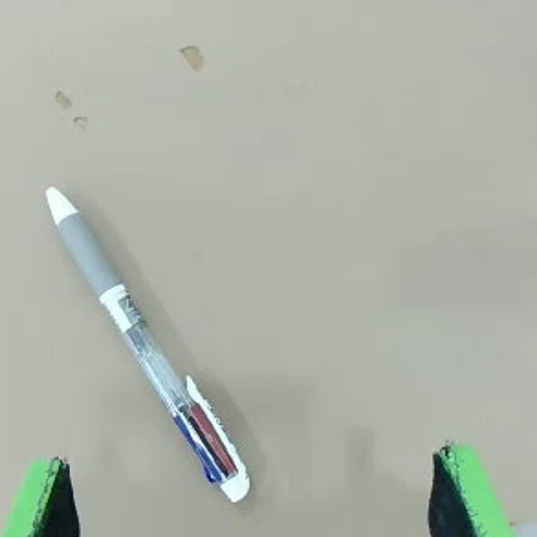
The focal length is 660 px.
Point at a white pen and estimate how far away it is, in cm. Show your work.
Position in the image: (145, 349)
Endpoints: (53, 187), (243, 499)
Span in the image = sqrt((243 - 53)^2 + (499 - 187)^2) = 365 px
Physical span ≈ 14.0 cm
Distance from the camera = focal length * physical span / span in the image = 660 * 14.0 / 365 = 25.3 cm
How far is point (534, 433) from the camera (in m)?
0.227
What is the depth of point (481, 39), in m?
0.247
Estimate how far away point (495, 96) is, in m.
0.244
